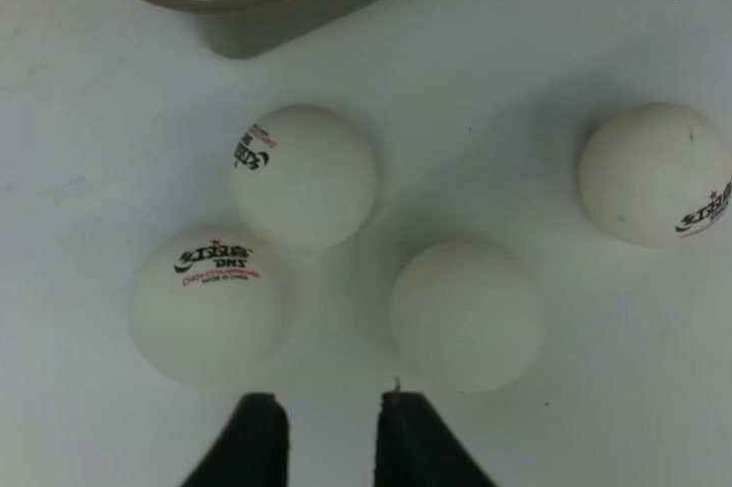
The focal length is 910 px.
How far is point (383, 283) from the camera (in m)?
0.257
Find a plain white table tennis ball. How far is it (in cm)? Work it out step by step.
Location: (304, 168)
Endpoints: (232, 178), (378, 178)
Apparent span = 378 - 232 = 146 px
Physical span: about 3.8 cm
Distance = focal length * physical span / apparent span = 910 * 3.8 / 146 = 23.7 cm
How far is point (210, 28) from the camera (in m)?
0.250
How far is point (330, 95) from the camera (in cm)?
27.5
